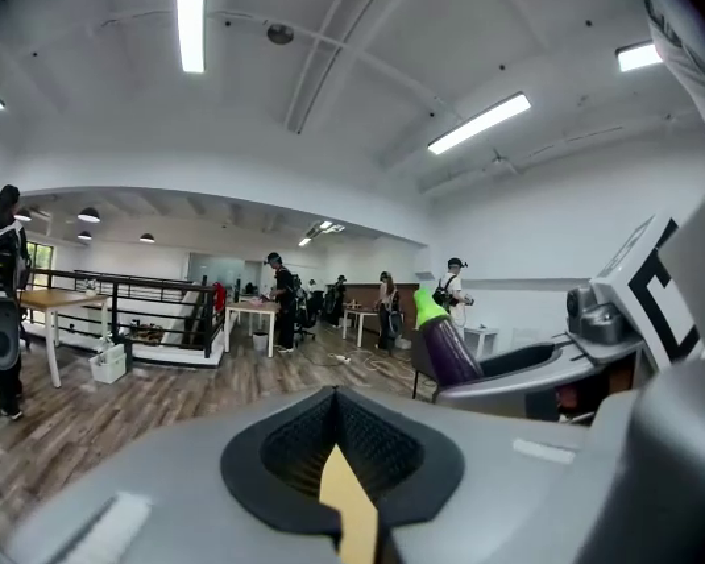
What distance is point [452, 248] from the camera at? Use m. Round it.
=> 3.63
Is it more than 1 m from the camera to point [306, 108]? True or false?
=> True
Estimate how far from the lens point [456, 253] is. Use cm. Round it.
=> 354
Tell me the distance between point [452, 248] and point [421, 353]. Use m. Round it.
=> 2.58
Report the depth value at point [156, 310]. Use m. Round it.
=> 2.40
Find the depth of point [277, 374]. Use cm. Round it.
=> 227
